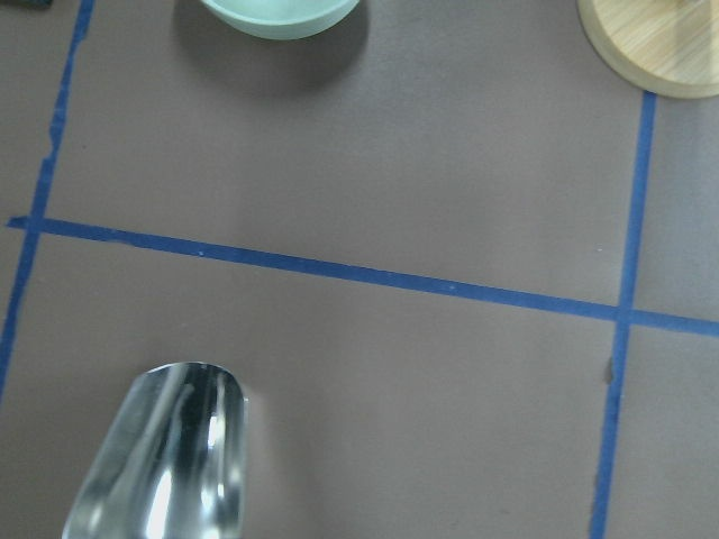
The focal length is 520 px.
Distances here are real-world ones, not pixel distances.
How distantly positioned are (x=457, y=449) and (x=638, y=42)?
30.4cm

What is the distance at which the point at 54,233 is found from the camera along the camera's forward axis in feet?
1.148

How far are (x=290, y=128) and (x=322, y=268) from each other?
0.100m

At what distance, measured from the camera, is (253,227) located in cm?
35.3

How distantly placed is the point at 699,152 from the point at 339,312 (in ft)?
0.906

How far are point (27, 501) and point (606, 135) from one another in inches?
18.07

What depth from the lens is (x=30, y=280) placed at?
347mm

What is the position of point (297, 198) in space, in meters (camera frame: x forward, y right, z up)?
(0.355, -0.044, 0.048)

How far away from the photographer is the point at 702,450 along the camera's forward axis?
13.63 inches

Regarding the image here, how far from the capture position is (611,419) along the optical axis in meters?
0.347

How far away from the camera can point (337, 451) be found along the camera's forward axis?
0.341 meters

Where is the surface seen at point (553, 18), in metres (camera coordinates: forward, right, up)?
(0.370, 0.137, 0.178)

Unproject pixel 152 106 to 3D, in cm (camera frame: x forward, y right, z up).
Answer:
(35.8, -14.4, 11.2)

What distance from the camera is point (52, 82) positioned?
0.358 metres

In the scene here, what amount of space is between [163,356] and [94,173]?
0.133 m

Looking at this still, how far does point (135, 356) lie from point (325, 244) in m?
0.146

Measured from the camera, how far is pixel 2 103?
35.6 centimetres

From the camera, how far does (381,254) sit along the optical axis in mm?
353
